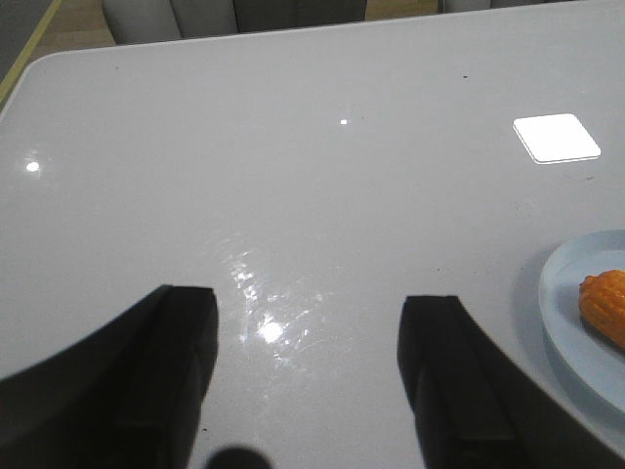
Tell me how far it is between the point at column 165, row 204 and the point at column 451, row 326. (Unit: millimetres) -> 458 mm
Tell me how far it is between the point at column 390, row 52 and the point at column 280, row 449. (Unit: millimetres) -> 562 mm
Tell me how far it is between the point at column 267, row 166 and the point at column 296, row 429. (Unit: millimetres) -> 292 mm
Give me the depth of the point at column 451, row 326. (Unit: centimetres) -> 9.9 cm
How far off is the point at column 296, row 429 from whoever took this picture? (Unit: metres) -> 0.351 m
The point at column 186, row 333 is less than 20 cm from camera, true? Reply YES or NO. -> YES
